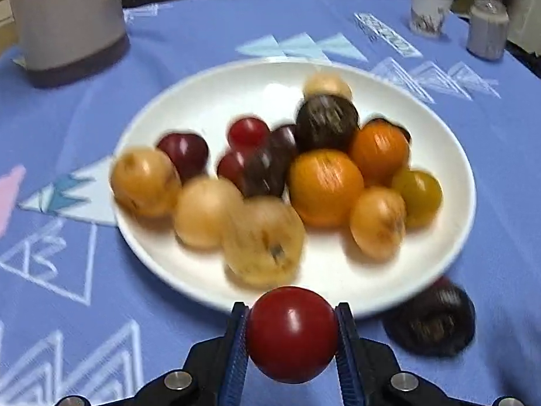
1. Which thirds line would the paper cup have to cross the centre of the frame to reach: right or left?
left
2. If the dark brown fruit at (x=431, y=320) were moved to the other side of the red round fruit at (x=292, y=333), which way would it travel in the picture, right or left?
left
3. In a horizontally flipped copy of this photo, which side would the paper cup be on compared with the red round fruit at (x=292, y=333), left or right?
left
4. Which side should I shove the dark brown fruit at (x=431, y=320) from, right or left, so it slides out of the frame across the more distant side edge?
right
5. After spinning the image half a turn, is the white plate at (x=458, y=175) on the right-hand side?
no
